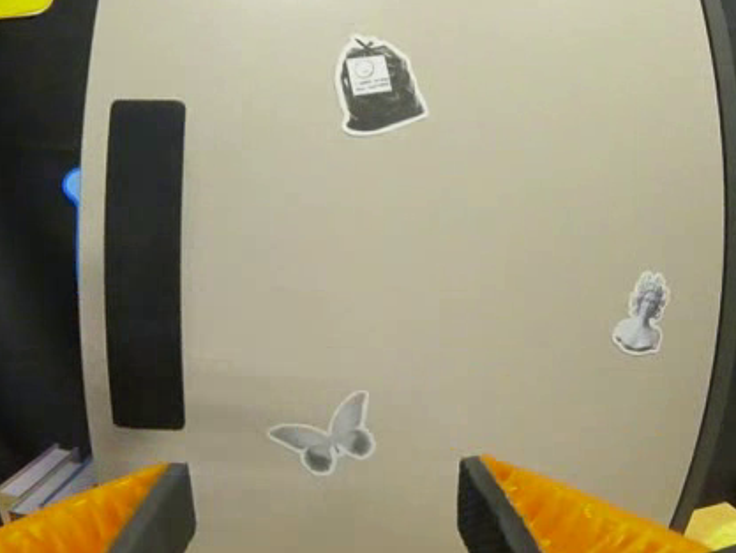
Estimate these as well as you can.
**Please report the distance between the lens and the surface at <569, 205>. A rough figure will do.**
12 in

**Depth reading at the surface at <706, 154>? A rough figure will do.**
12 in

**Checking: how far is the surface at <355, 410> from my camera right now? A rough figure will do.**
12 in

**Range to the surface at <696, 352>? A rough figure will do.**
12 in

